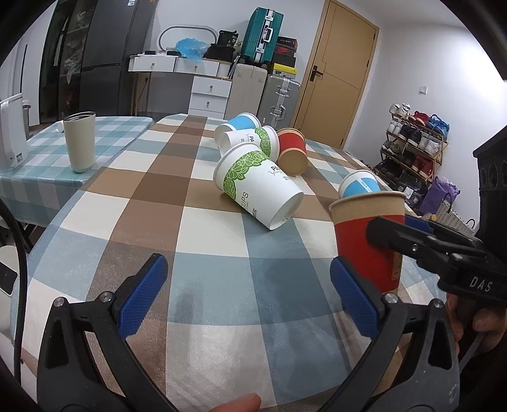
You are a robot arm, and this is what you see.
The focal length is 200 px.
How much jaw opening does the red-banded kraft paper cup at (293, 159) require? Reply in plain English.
About 4.7 centimeters, judging by the image.
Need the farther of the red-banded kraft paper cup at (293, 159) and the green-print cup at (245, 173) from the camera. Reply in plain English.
The red-banded kraft paper cup is deeper.
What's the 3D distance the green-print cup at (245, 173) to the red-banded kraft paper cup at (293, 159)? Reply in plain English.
About 15.8 centimeters.
